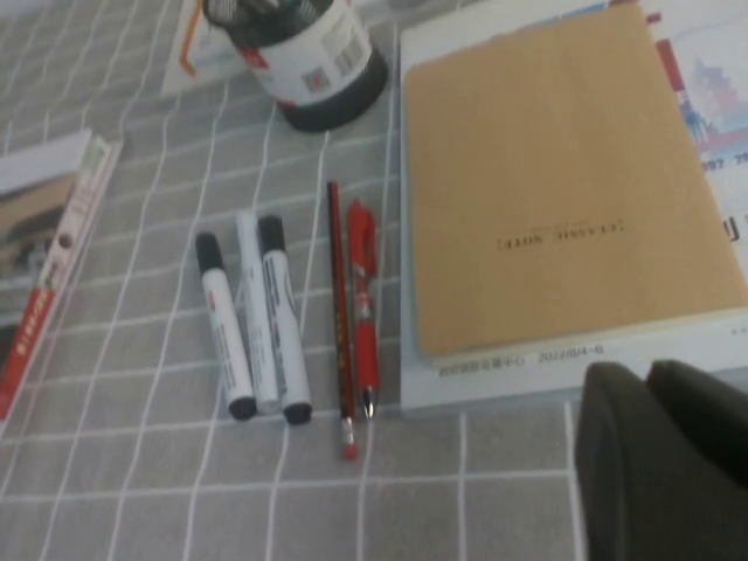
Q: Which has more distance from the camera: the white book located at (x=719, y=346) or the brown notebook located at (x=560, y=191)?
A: brown notebook
